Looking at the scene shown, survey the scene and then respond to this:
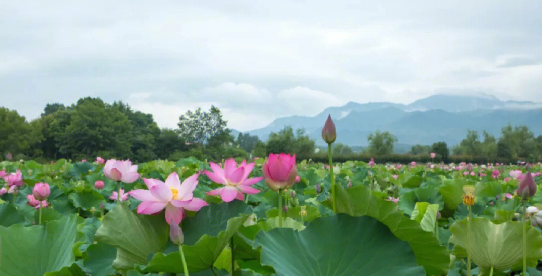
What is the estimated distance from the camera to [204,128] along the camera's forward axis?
58.8 meters

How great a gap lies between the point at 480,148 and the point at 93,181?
72.1m

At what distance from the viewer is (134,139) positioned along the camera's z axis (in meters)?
48.0

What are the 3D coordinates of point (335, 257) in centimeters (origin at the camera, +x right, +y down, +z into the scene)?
(11, 20, 72)

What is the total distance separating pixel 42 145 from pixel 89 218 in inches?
2051

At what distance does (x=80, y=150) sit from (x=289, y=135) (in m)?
25.1

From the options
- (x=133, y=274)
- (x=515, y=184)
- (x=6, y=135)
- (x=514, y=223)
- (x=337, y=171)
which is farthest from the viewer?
(x=6, y=135)

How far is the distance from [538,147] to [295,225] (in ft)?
254

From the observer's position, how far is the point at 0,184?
3238mm

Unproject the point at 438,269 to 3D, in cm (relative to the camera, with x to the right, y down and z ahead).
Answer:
(35, 27, 91)

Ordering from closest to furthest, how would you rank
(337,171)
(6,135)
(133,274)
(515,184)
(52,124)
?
1. (133,274)
2. (515,184)
3. (337,171)
4. (6,135)
5. (52,124)

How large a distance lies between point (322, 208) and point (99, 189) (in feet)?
5.74

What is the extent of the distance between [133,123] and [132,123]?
0.19 m

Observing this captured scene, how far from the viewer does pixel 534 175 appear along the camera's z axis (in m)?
4.68

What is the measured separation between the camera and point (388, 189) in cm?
340

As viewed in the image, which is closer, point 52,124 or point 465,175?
point 465,175

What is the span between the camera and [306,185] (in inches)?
140

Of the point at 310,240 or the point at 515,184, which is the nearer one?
the point at 310,240

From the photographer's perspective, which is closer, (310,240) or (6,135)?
(310,240)

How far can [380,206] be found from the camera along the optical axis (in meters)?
0.89

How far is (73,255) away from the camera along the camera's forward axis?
2.95 feet

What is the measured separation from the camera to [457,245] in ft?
4.14

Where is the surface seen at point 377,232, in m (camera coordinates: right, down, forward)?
(0.18, 0.16, 0.72)
